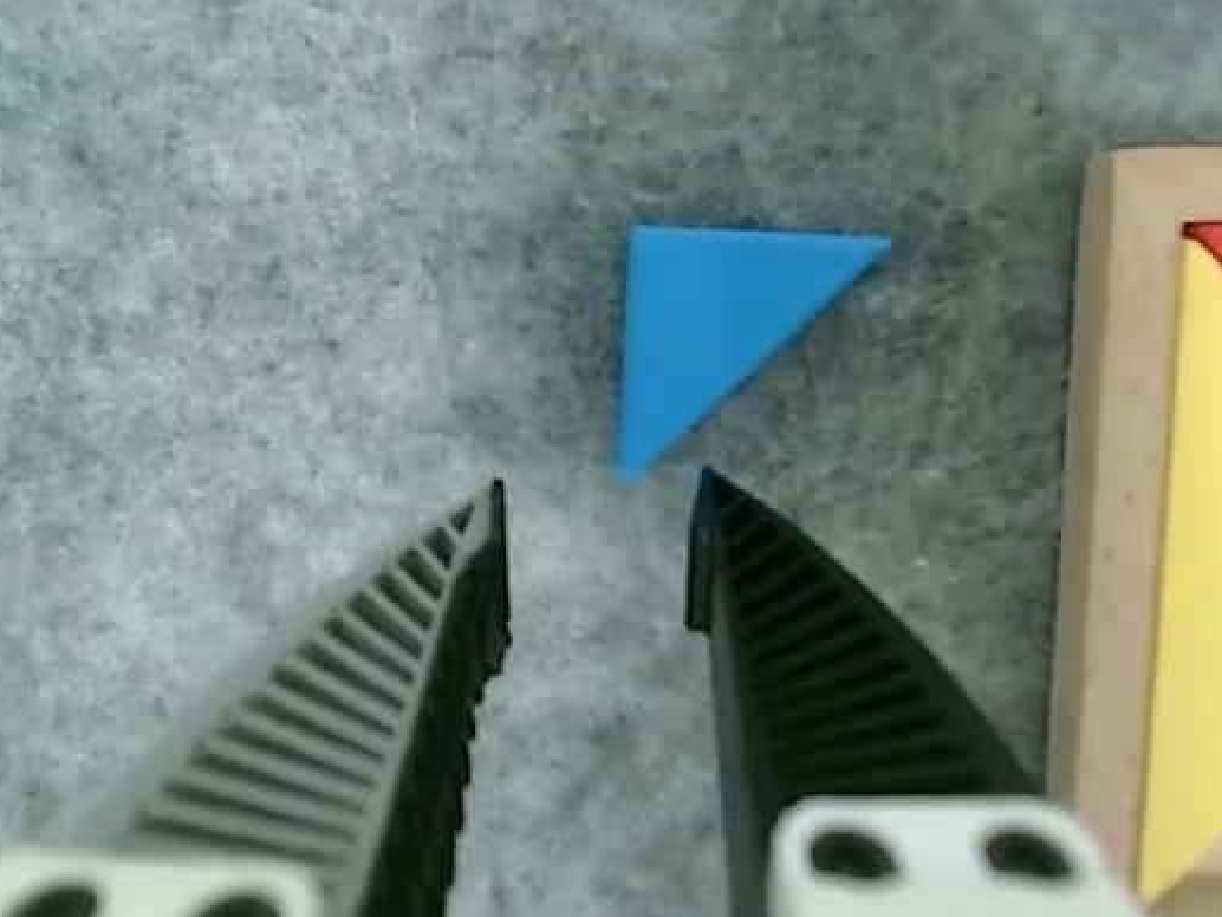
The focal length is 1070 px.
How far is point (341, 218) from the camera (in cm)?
13.2
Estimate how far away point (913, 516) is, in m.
0.14
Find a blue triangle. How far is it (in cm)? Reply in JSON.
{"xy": [710, 327], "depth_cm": 13.0}
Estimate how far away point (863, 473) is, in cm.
14.2
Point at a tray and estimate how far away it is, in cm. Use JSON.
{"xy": [1105, 521], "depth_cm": 13.6}
